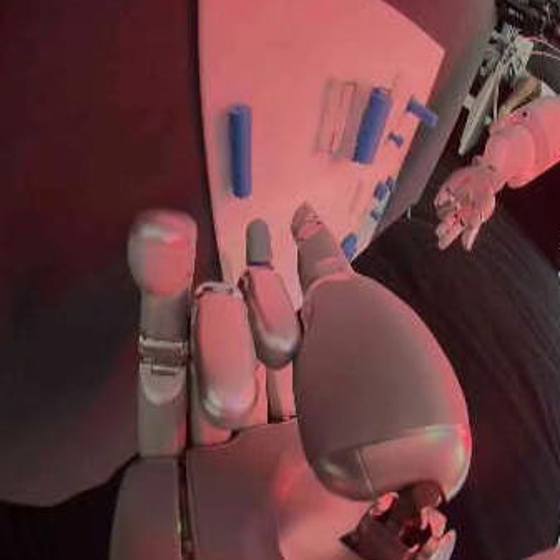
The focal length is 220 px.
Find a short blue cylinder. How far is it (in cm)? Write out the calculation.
Location: (240, 120)
Endpoints: (240, 105), (240, 196)
Span in the image = 196 - 105 = 91 px
Actual span ≈ 4.9 cm
Depth = focal length × actual span / span in the image = 220 × 4.9 / 91 = 11.8 cm
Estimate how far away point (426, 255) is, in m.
1.075
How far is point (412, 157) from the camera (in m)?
0.434
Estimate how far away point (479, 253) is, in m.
1.229
